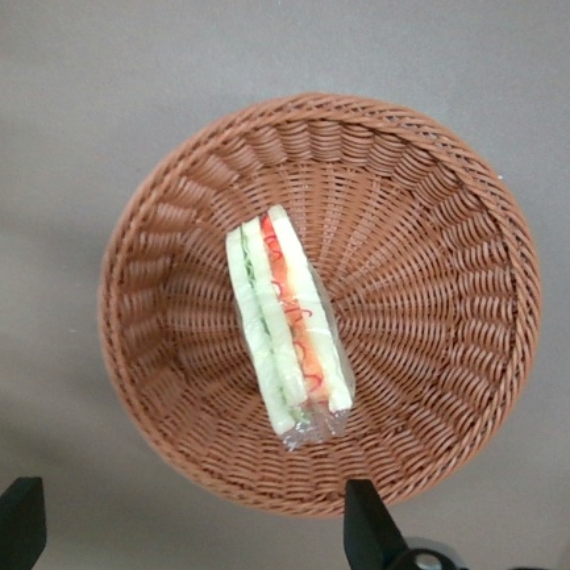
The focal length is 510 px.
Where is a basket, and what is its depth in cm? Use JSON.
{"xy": [411, 296], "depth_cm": 36.8}
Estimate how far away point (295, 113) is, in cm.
30.4
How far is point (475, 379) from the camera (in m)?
0.358
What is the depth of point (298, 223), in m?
0.362
